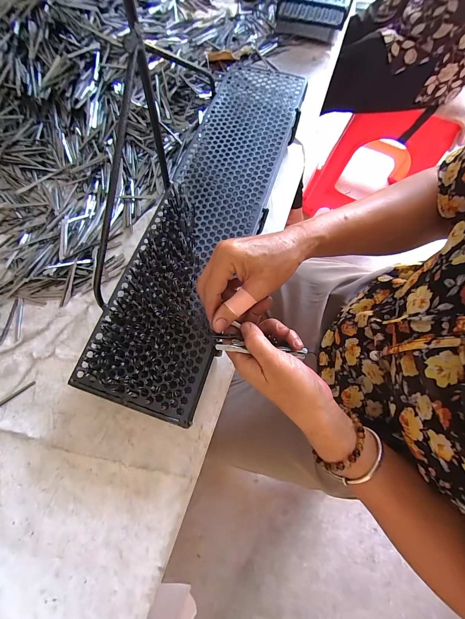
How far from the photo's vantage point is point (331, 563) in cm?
76.2

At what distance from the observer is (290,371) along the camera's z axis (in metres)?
0.232

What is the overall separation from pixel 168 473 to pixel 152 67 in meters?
0.743

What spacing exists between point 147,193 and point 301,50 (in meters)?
0.525

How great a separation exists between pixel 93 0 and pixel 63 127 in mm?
266

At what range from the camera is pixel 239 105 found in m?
0.468

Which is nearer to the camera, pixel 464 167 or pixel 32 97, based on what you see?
pixel 464 167

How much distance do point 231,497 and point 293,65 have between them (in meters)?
1.145

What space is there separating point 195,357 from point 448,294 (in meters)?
0.241

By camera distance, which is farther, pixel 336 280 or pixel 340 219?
pixel 336 280

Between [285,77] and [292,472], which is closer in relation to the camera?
[292,472]

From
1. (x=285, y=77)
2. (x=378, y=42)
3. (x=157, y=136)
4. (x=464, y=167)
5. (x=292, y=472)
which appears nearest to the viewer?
(x=464, y=167)

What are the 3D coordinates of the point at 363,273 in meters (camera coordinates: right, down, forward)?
(0.221, -0.059, 0.471)

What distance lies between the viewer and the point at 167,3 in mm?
671

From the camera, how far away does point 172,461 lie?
307mm

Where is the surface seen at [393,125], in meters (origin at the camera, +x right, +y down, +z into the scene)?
(0.473, -0.546, 0.841)

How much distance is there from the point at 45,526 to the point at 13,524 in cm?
3.7

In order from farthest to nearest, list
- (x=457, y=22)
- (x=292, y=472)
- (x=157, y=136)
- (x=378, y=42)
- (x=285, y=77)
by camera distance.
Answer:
1. (x=378, y=42)
2. (x=457, y=22)
3. (x=285, y=77)
4. (x=292, y=472)
5. (x=157, y=136)

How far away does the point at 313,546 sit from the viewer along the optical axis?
0.769 meters

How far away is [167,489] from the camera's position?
11.67 inches

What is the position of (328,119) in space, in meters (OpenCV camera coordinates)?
(0.332, -0.667, 0.981)

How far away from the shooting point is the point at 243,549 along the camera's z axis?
29.77 inches

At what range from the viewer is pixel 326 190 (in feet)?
3.711
